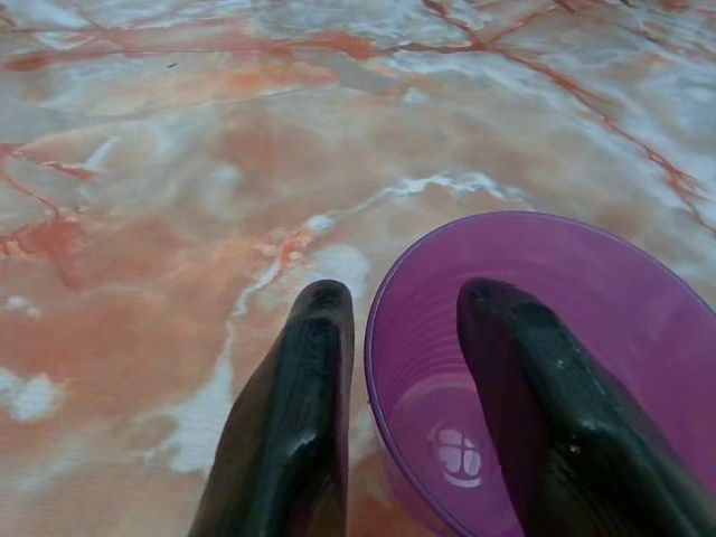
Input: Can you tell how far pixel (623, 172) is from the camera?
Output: 10.5 in
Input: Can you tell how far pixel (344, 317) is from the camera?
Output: 3.2 in
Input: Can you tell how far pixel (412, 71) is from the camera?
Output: 13.1 in
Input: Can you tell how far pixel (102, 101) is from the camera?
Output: 11.1 in
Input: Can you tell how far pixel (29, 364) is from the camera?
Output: 6.4 in
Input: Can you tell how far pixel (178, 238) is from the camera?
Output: 8.2 in
